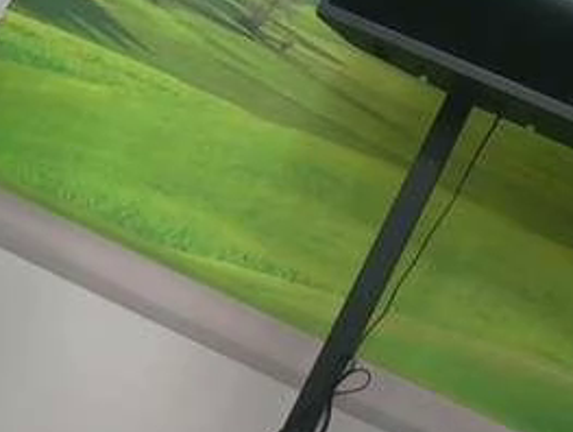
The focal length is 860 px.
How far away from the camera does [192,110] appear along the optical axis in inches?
56.76

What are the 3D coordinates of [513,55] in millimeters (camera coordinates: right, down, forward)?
(305, -214, 1163)

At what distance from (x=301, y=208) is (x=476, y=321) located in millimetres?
330

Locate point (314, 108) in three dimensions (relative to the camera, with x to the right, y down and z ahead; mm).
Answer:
(48, -173, 1430)

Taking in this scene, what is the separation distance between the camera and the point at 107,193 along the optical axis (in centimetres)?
140.9

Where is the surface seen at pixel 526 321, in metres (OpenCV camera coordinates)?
(0.374, 0.164, 1.300)

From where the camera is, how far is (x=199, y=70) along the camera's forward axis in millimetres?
1462

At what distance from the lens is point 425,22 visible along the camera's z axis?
1.189 metres

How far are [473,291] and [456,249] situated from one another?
2.83 inches

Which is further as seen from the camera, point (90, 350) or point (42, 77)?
point (42, 77)

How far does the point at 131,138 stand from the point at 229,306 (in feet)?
1.060

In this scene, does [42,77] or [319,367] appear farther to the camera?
[42,77]

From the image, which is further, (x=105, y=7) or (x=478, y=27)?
(x=105, y=7)

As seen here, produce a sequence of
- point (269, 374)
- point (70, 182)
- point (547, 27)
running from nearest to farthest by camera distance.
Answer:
point (547, 27) → point (269, 374) → point (70, 182)

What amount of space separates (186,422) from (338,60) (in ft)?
2.096

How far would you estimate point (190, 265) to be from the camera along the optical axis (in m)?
1.365

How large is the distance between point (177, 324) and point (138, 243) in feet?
0.479

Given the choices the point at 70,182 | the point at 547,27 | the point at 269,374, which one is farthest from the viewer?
the point at 70,182

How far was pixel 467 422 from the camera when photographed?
1.261m

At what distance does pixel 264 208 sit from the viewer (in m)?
1.385

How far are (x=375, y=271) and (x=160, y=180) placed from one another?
0.407m

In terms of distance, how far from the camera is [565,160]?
1372 millimetres

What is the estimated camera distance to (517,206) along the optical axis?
135.7 centimetres
